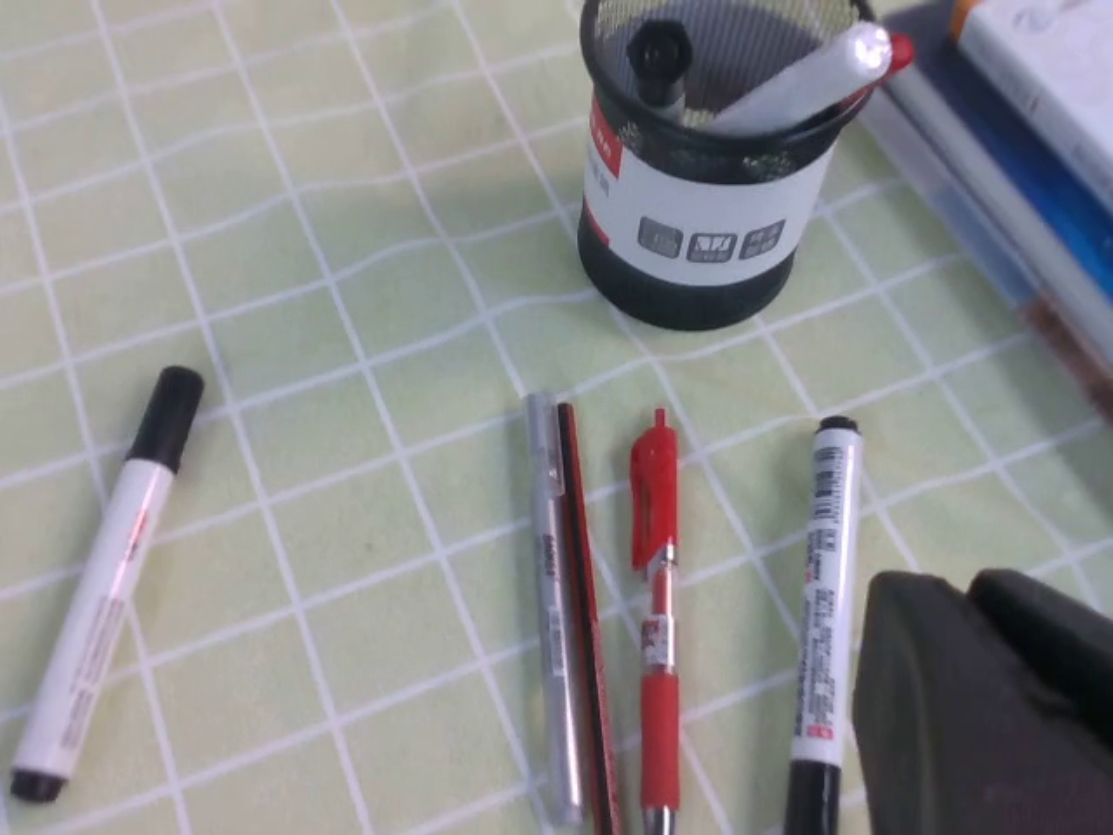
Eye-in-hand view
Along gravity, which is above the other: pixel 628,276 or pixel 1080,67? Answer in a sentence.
Of pixel 628,276 and pixel 1080,67, pixel 1080,67 is higher.
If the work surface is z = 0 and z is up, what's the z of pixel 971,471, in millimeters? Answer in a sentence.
Pixel 971,471 is 0 millimetres above the work surface.
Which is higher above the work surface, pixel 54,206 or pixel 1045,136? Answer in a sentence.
Of pixel 54,206 and pixel 1045,136, pixel 1045,136 is higher.
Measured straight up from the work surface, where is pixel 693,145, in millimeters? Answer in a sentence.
Measured up from the work surface, pixel 693,145 is at 94 millimetres.
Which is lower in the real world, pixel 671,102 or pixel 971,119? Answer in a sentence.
The one that's lower is pixel 971,119.
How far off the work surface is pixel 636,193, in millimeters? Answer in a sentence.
Relative to the work surface, the height of pixel 636,193 is 62 millimetres.
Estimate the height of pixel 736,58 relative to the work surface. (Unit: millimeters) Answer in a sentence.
Measured up from the work surface, pixel 736,58 is at 76 millimetres.
